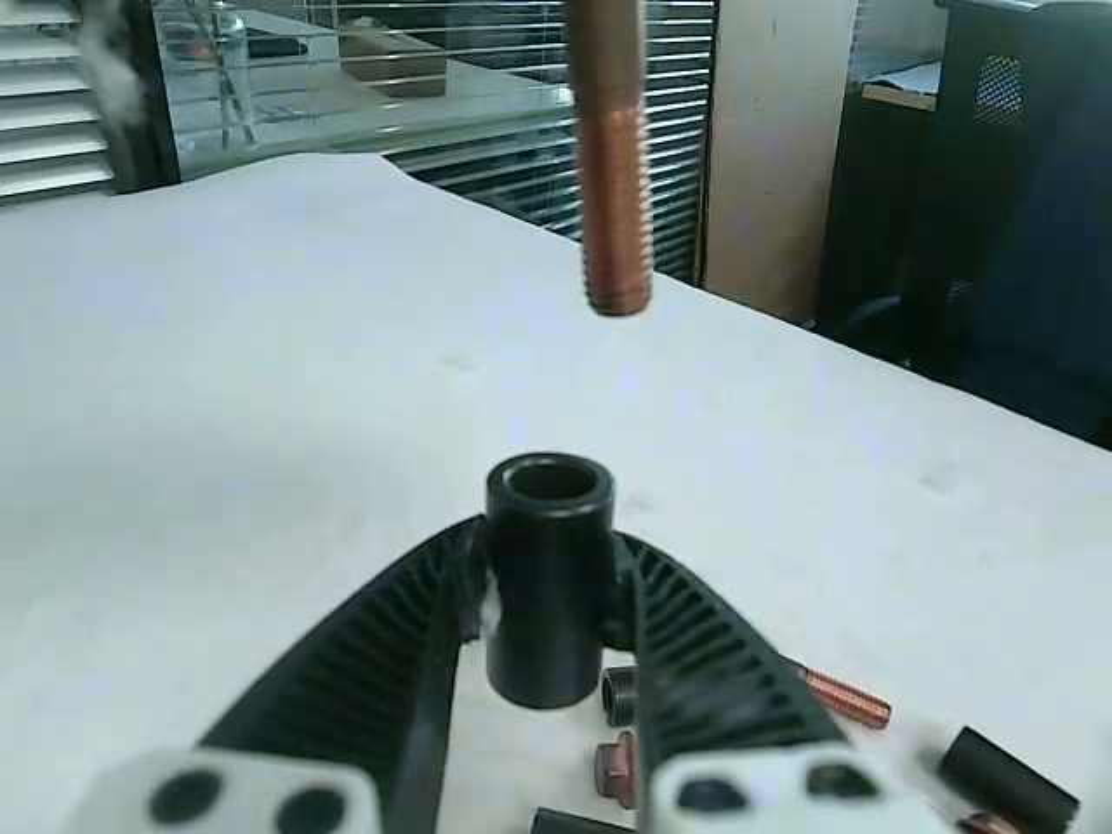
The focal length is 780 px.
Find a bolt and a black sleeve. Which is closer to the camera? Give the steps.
Bolt: pixel (843, 701), depth: about 25.0 cm
Black sleeve: pixel (551, 575), depth: about 12.1 cm
Compare the depths: 12.1 < 25.0
Closer: black sleeve
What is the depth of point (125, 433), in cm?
34.6
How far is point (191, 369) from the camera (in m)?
0.398
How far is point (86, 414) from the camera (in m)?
0.356
